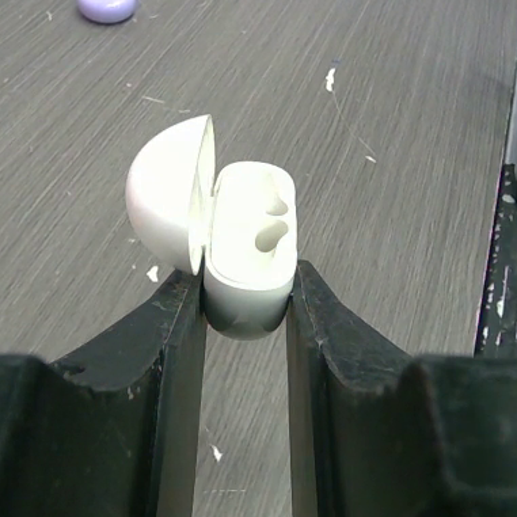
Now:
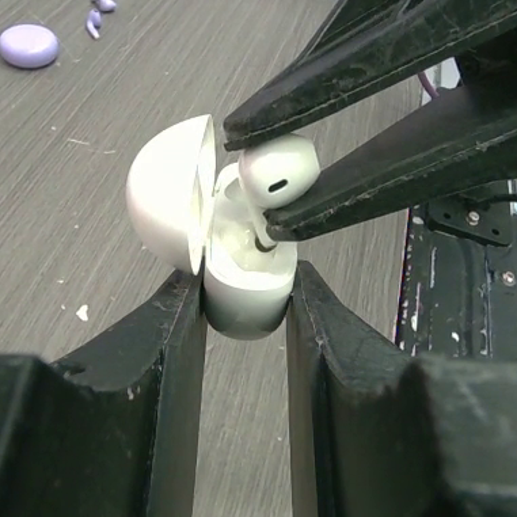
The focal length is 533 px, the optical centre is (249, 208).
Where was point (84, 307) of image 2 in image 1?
[155, 268]
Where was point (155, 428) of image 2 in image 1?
on the gripper
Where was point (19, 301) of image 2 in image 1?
[91, 258]
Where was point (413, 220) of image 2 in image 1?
[503, 198]
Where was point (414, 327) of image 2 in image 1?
[500, 313]
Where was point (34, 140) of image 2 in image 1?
[109, 96]
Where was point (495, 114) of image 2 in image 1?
moved
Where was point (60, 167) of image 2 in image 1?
[134, 125]
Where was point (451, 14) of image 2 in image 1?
moved
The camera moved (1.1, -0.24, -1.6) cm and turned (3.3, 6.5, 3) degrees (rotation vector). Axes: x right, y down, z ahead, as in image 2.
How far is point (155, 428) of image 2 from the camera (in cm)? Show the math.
Match in image 1: it moves with the camera, so can't triangulate
Depth by eye ≈ 6.8 cm
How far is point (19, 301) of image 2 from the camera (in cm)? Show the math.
Match in image 1: (91, 258)
Lens distortion: small
Corrected for the turn = (91, 258) rotated by (-3.3, -6.5, -3) degrees = (25, 302)
Parallax in x = 25 - 19 = 6 px, too small to triangulate
Depth by eye ≈ 31.7 cm
